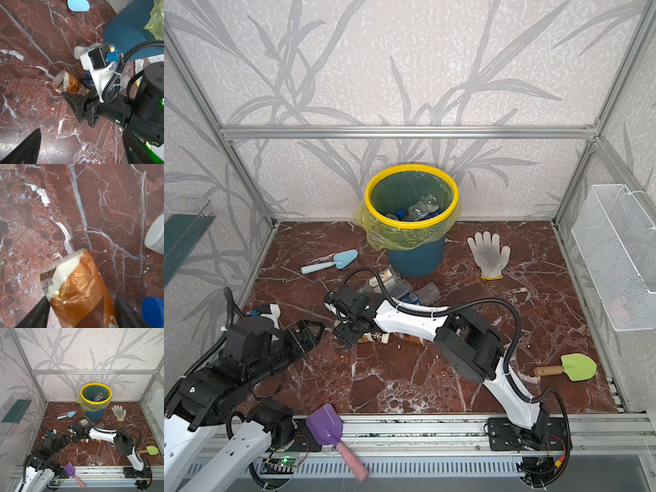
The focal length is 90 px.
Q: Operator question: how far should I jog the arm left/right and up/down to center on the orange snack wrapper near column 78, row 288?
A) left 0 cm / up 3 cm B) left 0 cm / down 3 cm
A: A) left 0 cm / up 3 cm
